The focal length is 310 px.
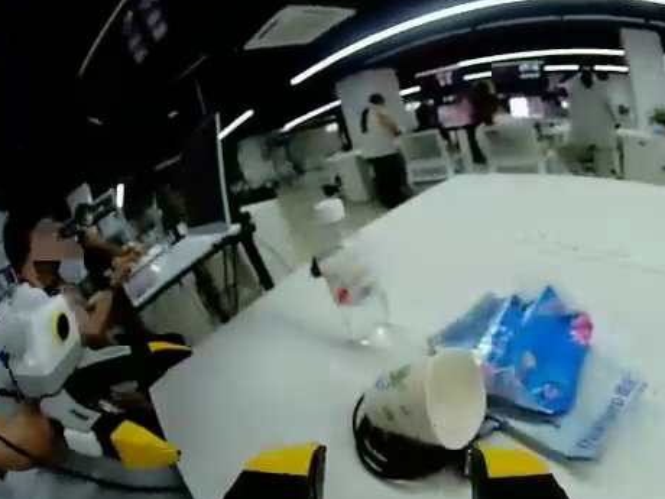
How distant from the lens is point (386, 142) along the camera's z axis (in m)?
3.18

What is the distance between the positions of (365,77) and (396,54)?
2.354ft

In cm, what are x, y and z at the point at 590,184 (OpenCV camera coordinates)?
(72.1, -23.1, 64.2)

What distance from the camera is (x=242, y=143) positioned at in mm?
5112

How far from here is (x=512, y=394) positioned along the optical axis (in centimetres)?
19.3

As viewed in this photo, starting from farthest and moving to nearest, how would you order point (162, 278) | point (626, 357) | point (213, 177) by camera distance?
point (213, 177) > point (162, 278) > point (626, 357)

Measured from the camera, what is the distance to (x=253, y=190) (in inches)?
210.76

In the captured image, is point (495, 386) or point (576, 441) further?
point (495, 386)

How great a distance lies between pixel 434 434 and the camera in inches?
6.48

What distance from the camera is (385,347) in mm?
347

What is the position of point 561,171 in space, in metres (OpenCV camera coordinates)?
(1.979, -0.811, 2.129)

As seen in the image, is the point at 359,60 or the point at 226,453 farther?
the point at 359,60

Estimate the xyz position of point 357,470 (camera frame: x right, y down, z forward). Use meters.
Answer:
(0.014, 0.185, 0.209)

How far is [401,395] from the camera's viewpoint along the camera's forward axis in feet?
0.62

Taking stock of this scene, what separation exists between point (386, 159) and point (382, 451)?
3.38 meters

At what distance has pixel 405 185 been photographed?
3395 millimetres

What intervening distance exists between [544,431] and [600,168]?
2.83 meters

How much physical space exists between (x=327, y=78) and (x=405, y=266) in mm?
5350

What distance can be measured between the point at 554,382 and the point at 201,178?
73.0 centimetres

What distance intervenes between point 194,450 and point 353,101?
5.55 m

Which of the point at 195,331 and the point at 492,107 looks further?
the point at 492,107

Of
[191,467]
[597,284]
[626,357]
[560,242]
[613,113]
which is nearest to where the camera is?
[626,357]

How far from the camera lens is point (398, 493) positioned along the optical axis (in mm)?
176
